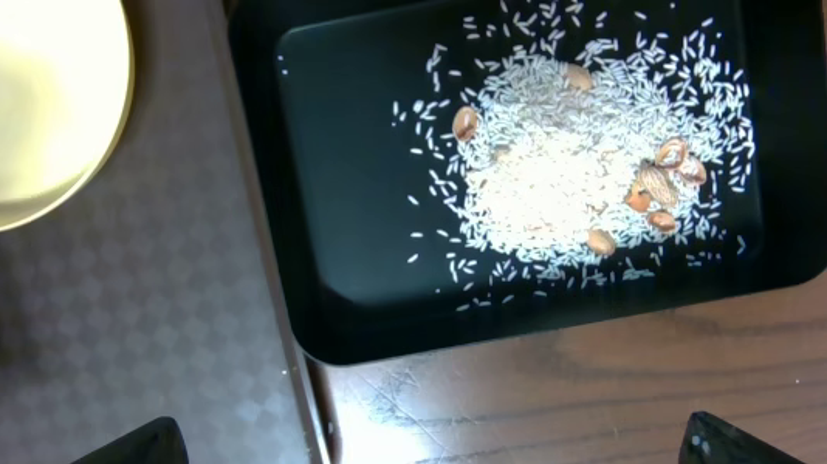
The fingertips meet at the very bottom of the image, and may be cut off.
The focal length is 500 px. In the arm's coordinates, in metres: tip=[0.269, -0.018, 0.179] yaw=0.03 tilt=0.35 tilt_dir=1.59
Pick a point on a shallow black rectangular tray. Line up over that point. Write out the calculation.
Shallow black rectangular tray: at (350, 48)
Going straight down, the gripper lands at: (422, 312)
Error right in the image ≈ -0.039 m
Error up in the image ≈ 0.142 m
Image right, in the arm's axes = (cos(yaw), sin(yaw)) = (cos(0.03), sin(0.03)) = (1.000, 0.030)
Image up, in the arm's axes = (-sin(yaw), cos(yaw)) = (-0.030, 1.000)
Move = error right × image right + error up × image up = -0.039 × (1.000, 0.030) + 0.142 × (-0.030, 1.000) = (-0.043, 0.141) m
Target = tip + move = (0.269, -0.018) + (-0.043, 0.141) = (0.226, 0.123) m
Distance to move = √((-0.043)² + 0.141²) = 0.147 m
Lined up before moving (within 0.02 m)? 0.147 ≥ 0.02, so no
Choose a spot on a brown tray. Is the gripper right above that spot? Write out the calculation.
Brown tray: at (112, 327)
Going straight down, the gripper lands at: (422, 312)
Error right in the image ≈ -0.177 m
Error up in the image ≈ -0.011 m
Image right, in the arm's axes = (cos(yaw), sin(yaw)) = (cos(0.03), sin(0.03)) = (1.000, 0.030)
Image up, in the arm's axes = (-sin(yaw), cos(yaw)) = (-0.030, 1.000)
Move = error right × image right + error up × image up = -0.177 × (1.000, 0.030) + (-0.011) × (-0.030, 1.000) = (-0.177, -0.016) m
Target = tip + move = (0.269, -0.018) + (-0.177, -0.016) = (0.092, -0.034) m
Distance to move = √((-0.177)² + (-0.016)²) = 0.178 m
Lined up (within 0.02 m)? 0.178 ≥ 0.02, so no
